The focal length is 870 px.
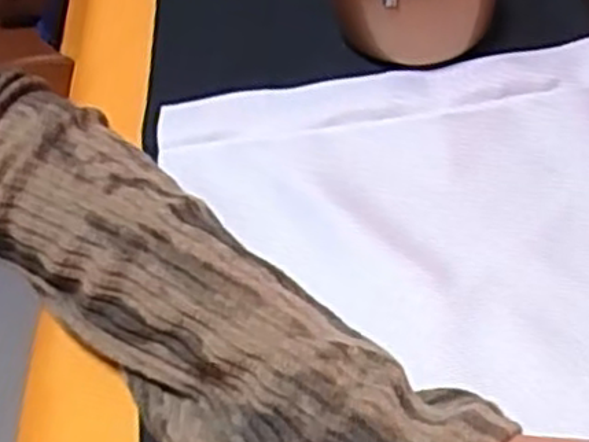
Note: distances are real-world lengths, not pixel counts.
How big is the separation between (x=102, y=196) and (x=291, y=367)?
0.111m

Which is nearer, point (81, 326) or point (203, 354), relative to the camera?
point (203, 354)

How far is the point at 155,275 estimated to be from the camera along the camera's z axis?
331 millimetres

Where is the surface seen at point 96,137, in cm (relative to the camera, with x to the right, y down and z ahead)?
(-7.9, -3.4, 37.2)

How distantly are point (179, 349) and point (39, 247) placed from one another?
0.076 m

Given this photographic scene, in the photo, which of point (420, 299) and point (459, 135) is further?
point (459, 135)

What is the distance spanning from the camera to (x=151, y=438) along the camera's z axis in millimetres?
334

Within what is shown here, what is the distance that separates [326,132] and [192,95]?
7.4 centimetres

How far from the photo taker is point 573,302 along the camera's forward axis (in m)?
0.353

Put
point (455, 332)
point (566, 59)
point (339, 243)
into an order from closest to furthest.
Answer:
point (455, 332) < point (339, 243) < point (566, 59)

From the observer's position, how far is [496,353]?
34.3 cm

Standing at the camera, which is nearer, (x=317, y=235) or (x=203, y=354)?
(x=203, y=354)

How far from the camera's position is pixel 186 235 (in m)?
0.333

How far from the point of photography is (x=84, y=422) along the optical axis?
361 millimetres

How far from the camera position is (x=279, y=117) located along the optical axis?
45.0 centimetres

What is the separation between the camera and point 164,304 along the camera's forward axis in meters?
0.327

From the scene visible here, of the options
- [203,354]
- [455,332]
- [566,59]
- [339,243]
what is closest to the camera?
[203,354]

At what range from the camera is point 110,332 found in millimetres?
351

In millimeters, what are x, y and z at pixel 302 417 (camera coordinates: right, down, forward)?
(3, 64, 283)

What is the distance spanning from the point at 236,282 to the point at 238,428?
51 mm

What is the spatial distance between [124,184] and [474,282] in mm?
149

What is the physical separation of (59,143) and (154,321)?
0.087 meters

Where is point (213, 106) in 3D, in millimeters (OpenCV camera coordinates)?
(-40, -59, 460)
